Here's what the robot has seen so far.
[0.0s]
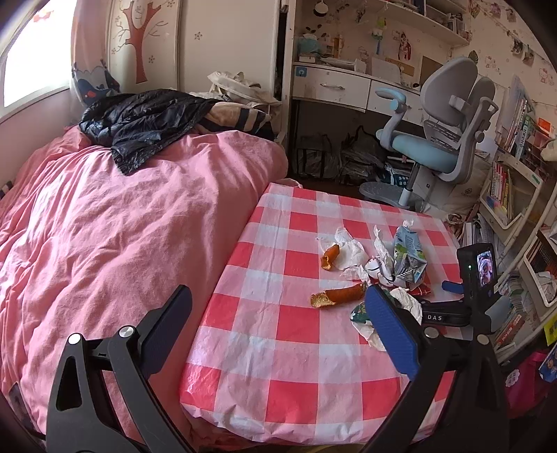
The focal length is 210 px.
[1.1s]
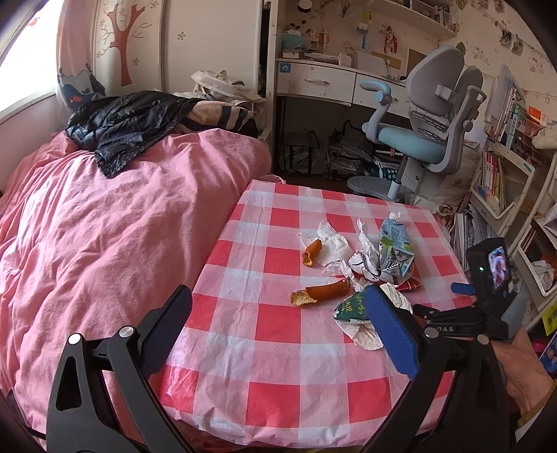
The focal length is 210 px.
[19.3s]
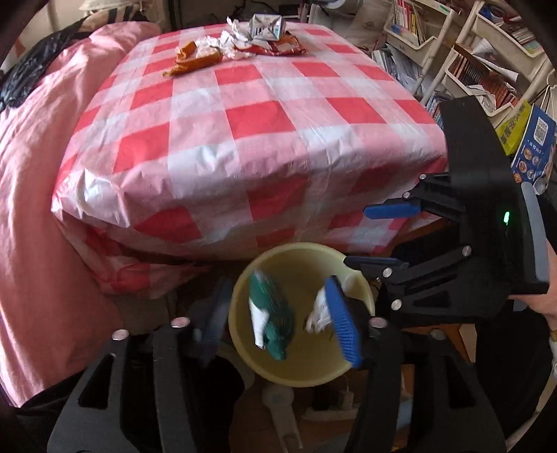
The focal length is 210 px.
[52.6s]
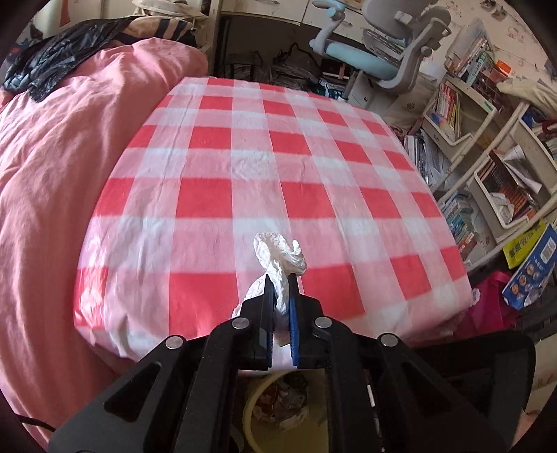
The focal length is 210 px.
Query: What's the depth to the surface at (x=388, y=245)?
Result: Roughly 229mm
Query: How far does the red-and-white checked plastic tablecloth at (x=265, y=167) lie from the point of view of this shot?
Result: Roughly 252mm
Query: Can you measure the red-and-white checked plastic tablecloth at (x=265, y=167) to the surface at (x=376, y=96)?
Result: Roughly 1043mm
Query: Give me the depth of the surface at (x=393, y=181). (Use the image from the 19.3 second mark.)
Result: Roughly 228mm
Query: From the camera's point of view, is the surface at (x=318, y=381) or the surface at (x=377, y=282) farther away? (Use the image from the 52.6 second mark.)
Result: The surface at (x=318, y=381)
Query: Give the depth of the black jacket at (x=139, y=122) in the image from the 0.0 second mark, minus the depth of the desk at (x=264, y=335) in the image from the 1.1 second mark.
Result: 327mm
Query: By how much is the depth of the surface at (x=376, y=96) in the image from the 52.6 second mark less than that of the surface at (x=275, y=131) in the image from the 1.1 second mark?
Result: 341mm
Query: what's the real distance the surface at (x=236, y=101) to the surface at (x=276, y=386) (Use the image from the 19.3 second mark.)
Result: Roughly 552mm
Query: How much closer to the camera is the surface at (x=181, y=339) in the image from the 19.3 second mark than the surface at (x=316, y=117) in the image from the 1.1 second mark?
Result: 1421mm
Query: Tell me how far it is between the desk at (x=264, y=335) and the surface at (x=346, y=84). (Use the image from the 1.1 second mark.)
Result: Roughly 1161mm
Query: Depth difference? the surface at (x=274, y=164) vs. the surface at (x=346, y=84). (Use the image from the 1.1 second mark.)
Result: Roughly 460mm
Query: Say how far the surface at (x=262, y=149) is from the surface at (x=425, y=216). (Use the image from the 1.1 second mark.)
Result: Roughly 515mm
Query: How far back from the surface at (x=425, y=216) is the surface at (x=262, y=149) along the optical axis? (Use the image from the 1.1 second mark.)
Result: Roughly 189mm
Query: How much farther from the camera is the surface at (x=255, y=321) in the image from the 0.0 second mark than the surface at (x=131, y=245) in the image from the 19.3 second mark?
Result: 56mm
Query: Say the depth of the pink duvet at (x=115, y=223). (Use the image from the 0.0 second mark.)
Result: Roughly 294mm
